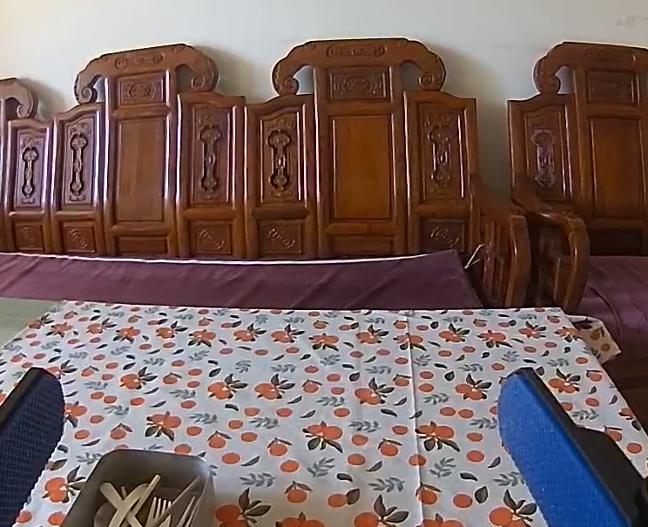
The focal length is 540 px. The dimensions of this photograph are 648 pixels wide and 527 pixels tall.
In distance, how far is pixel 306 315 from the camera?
96.1cm

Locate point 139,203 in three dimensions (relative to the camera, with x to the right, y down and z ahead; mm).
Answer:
(-595, -191, 1659)

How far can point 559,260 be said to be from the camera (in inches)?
43.83

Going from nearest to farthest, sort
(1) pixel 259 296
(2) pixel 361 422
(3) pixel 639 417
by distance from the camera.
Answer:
(2) pixel 361 422 → (3) pixel 639 417 → (1) pixel 259 296

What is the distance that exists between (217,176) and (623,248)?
50.79 inches

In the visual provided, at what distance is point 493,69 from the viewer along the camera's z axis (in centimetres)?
152.0

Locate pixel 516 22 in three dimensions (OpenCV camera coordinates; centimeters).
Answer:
(60.9, -73.2, 146.7)

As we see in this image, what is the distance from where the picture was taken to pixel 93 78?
1623 millimetres

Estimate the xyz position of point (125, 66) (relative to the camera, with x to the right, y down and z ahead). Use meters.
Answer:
(-0.650, -0.648, 1.602)

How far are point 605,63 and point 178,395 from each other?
152.4cm

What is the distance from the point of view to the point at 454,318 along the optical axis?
933 millimetres

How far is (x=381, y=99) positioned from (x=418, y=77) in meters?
0.134

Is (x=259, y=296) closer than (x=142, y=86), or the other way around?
(x=259, y=296)

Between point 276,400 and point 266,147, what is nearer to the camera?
point 276,400

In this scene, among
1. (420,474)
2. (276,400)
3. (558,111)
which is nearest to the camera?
(420,474)

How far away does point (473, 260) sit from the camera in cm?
141.8

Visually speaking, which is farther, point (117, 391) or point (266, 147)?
point (266, 147)

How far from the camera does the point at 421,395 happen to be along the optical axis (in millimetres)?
708

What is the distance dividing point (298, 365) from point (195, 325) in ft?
0.788

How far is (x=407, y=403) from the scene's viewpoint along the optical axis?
690mm

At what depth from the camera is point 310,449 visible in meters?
0.609

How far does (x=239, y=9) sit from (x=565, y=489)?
67.60 inches

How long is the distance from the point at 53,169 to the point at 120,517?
1.560 metres
